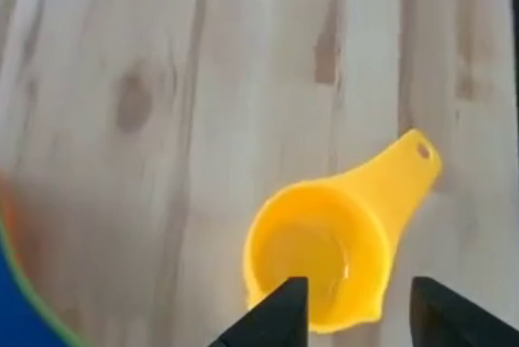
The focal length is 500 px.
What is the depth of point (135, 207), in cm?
25.3
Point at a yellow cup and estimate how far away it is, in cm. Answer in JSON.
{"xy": [321, 254], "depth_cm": 27.1}
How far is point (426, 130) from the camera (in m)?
0.325
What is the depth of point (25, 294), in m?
0.177
